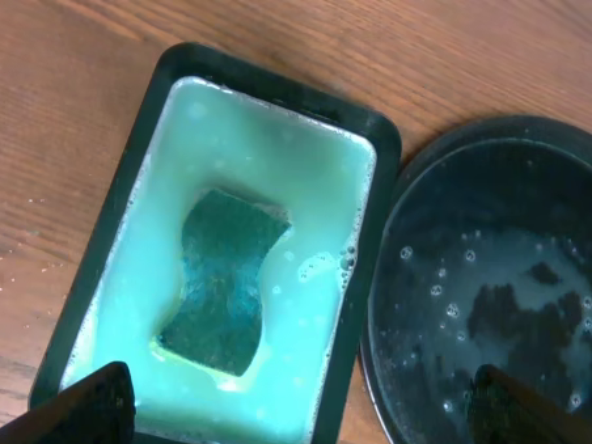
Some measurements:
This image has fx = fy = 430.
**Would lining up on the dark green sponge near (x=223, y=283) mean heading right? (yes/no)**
No

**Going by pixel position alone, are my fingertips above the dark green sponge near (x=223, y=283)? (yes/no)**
No.

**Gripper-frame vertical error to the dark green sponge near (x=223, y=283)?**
9.4 cm down.

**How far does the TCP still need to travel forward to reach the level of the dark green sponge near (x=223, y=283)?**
19.1 cm.

